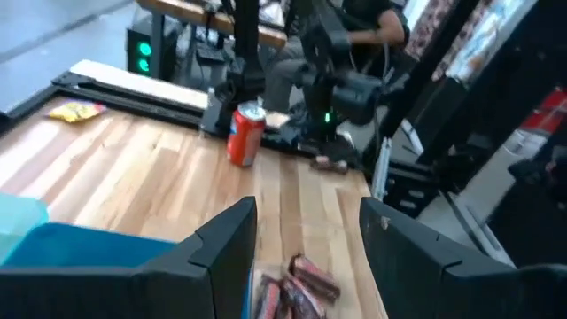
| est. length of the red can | 5.4 inches |
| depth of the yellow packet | 22.6 inches |
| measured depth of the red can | 21.7 inches |
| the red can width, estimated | 2.5 inches |
